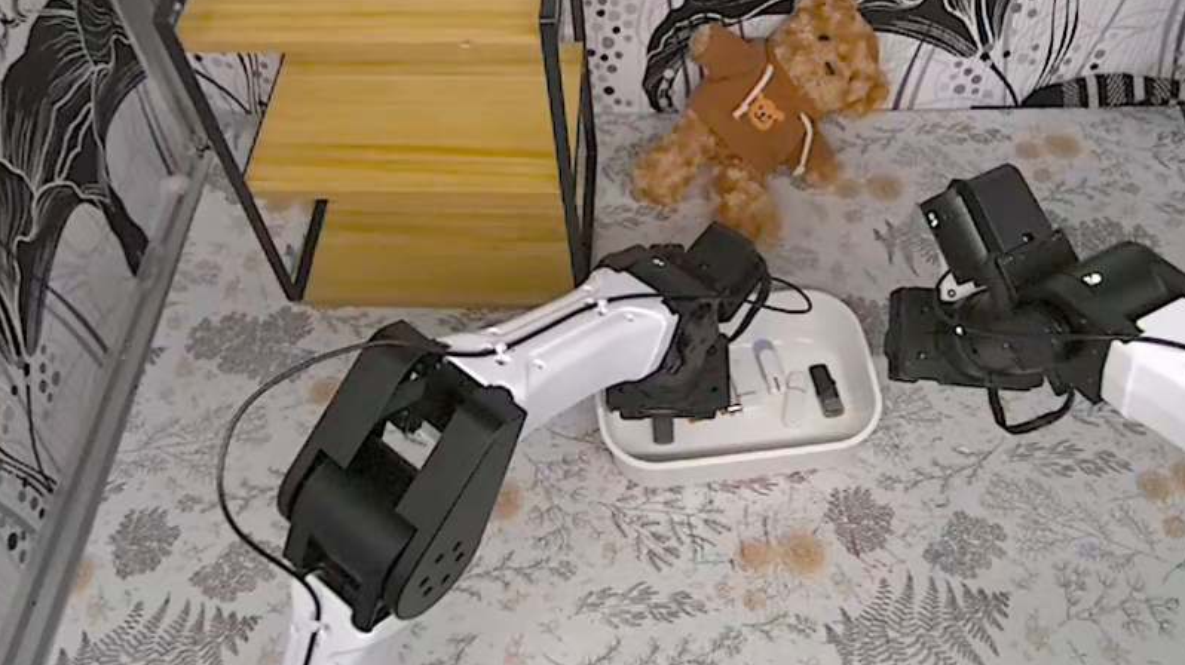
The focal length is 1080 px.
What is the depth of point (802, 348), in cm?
101.3
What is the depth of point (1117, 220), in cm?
114.8
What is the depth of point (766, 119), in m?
1.126
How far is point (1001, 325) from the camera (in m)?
0.634
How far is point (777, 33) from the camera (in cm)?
115.9
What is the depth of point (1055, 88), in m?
1.239
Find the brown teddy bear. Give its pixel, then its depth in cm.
(758, 116), 112.5 cm
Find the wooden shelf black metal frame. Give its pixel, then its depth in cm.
(426, 42), 81.2 cm
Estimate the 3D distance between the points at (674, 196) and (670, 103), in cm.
19.3
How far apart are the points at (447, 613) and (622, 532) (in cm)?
15.8
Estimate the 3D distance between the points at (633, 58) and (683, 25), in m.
0.072
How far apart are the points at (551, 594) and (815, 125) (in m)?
0.543
